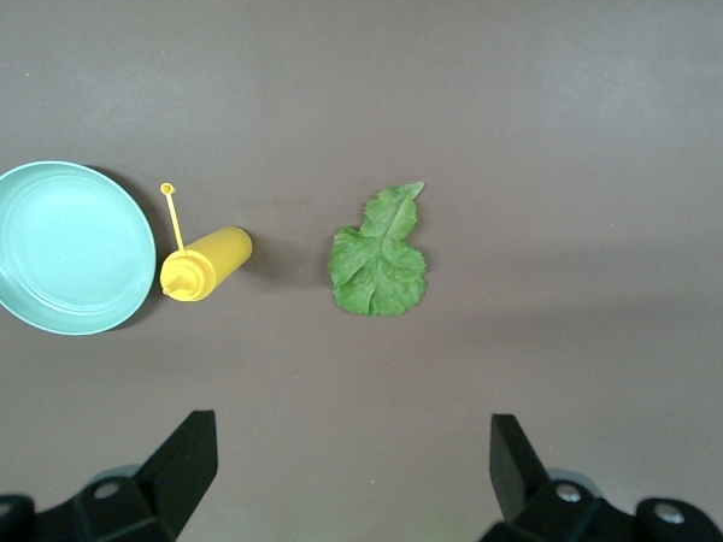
Would shifting the lettuce leaf to the left, in the camera's view, reduce its clearance from the mustard bottle near <206, 264>?
Yes

Suppose something hits the mustard bottle near <206, 264> on the side opposite the lettuce leaf. Does the mustard bottle near <206, 264> move right or left in the image?
Right

